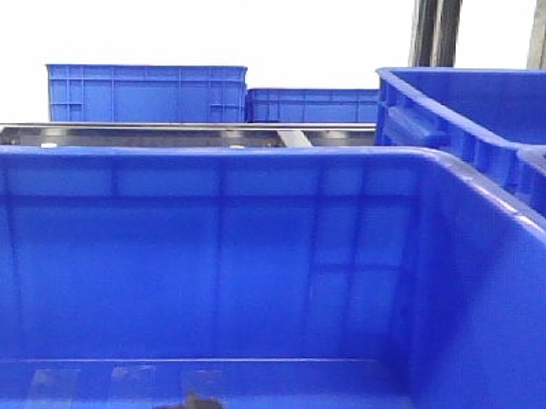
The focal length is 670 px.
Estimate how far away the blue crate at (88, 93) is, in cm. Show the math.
True size ~ 36.4 cm
Edge pixels: (49, 92), (243, 95)
Apparent size = sqrt((243 - 49)**2 + (95 - 92)**2) = 194 px
Depth = focal length * true size / apparent size = 670 * 36.4 / 194 = 125.7 cm
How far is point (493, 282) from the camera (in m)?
0.339
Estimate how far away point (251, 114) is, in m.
1.472
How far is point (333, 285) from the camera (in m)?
0.453
